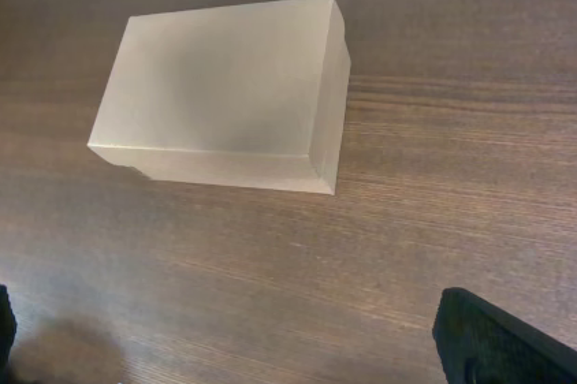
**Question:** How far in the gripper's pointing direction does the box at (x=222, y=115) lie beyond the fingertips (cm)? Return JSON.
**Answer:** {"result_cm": 24.7}

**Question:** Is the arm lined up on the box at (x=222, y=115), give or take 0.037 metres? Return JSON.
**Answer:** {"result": false}

